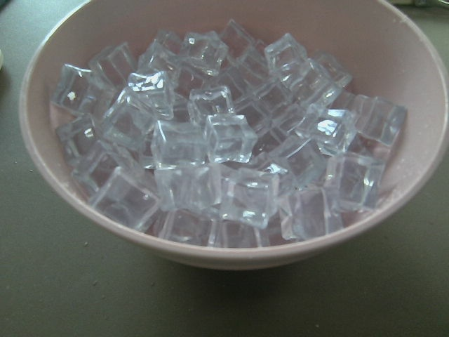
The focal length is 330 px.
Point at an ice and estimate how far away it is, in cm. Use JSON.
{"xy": [231, 140], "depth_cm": 18.0}
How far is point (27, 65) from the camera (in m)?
0.31
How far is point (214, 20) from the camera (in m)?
0.22
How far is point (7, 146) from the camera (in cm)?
25.8
